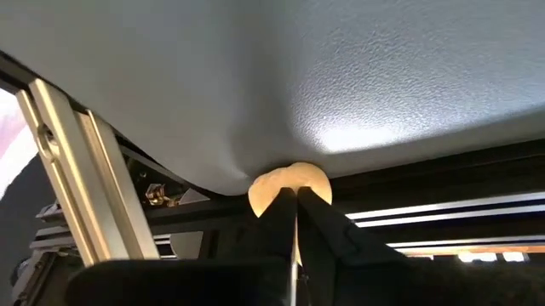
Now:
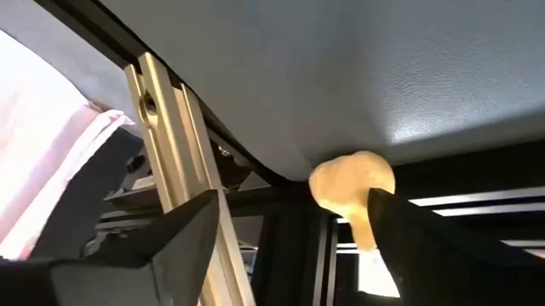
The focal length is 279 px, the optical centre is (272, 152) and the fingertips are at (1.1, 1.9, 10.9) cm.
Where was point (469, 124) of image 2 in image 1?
[404, 137]
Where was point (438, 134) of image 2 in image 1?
[373, 146]
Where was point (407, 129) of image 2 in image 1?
[341, 142]
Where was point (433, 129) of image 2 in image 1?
[368, 141]
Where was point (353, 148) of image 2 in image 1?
[291, 160]
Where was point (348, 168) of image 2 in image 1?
[284, 179]
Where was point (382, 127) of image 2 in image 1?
[315, 140]
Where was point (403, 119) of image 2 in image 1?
[336, 131]
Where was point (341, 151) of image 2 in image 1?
[277, 163]
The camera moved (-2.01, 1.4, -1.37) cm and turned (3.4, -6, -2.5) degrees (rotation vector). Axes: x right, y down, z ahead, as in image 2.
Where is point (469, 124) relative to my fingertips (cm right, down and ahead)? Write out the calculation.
In image 1: (404, 137)
Lens distortion: small
Without the rotation = (404, 137) rotated by (-3.4, 6, 2.5) degrees = (442, 160)
Parallax in y = 160 − 124 = 36 px
Pixels from centre = 160 − 152 = 8 px
Depth = (focal length × move down − pixels from centre × move ahead) / parallax = (279 × 1.4 − 8 × (-1.37)) / 36 = (390.6 − (-10.96)) / 36 = 401.56 / 36 = 11.2 cm
Right of the camera = (x − centre x) × depth / focal length = (469 − 272) × 11.2 / 279 = 7.9 cm
Down from the camera = (y − centre y) × depth / focal length = (124 − 152) × 11.2 / 279 = -1.1 cm
Offset = (right, down, depth) − fingertips = (7.9, -1.1, 11.2) − (1.1, 1.9, 10.9) = (6.8, -3.0, 0.3) cm
Between the fingers? no
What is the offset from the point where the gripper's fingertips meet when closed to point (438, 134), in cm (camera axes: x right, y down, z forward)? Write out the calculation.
In image 1: (373, 146)
Lens distortion: small
Without the rotation = (373, 146) rotated by (-3.4, 6, 2.5) degrees = (407, 168)
Parallax in y = 168 − 134 = 34 px
Pixels from centre = 168 − 152 = 16 px
Depth = (focal length × move down − pixels from centre × move ahead) / parallax = (279 × 1.4 − 16 × (-1.37)) / 34 = (390.6 − (-21.92)) / 34 = 412.52 / 34 = 12.1 cm
Right of the camera = (x − centre x) × depth / focal length = (438 − 272) × 12.1 / 279 = 7.2 cm
Down from the camera = (y − centre y) × depth / focal length = (134 − 152) × 12.1 / 279 = -0.8 cm
Offset = (right, down, depth) − fingertips = (7.2, -0.8, 12.1) − (1.1, 1.9, 10.9) = (6.1, -2.7, 1.2) cm
Between the fingers? no
